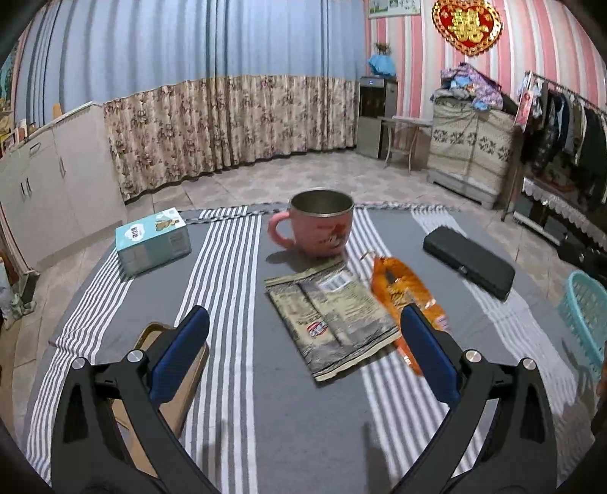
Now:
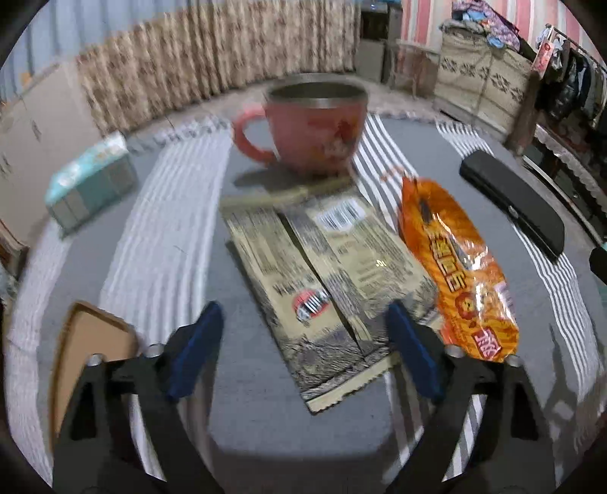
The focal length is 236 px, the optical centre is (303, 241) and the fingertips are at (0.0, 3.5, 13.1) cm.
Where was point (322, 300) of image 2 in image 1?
[323, 326]
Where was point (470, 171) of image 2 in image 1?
[429, 245]
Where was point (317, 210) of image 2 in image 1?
[321, 280]
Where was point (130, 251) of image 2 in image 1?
[197, 297]
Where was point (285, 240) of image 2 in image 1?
[302, 298]
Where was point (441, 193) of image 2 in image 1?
[401, 266]
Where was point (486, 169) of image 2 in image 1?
[442, 242]
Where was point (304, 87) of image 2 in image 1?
[315, 199]
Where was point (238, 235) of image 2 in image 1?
[275, 296]
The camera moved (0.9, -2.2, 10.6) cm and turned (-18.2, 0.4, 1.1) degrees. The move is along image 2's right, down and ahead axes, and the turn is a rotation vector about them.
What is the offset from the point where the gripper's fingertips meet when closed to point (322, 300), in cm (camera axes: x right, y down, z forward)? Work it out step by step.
Same point in image 1: (323, 326)
Lens distortion: too large to triangulate
Estimated depth ≈ 11.7 cm
Right of the camera = (x - centre x) * depth / focal length = (322 - 303) * 11.7 / 236 = 0.9 cm
Down from the camera = (y - centre y) * depth / focal length = (300 - 241) * 11.7 / 236 = 2.9 cm
Offset = (right, down, depth) - fingertips = (0.9, 2.9, 11.7) - (0.0, 3.5, 13.1) = (0.9, -0.6, -1.4) cm
Between the fingers? yes
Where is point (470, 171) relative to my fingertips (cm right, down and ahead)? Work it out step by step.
Same point in image 1: (429, 245)
Lens distortion: too large to triangulate
Estimated depth ≈ 18.6 cm
Right of the camera ≈ 17.1 cm
Down from the camera ≈ -7.1 cm
Offset = (right, down, depth) - fingertips = (17.1, -7.1, 18.6) - (0.0, 3.5, 13.1) = (17.1, -10.6, 5.5) cm
Between the fingers? no
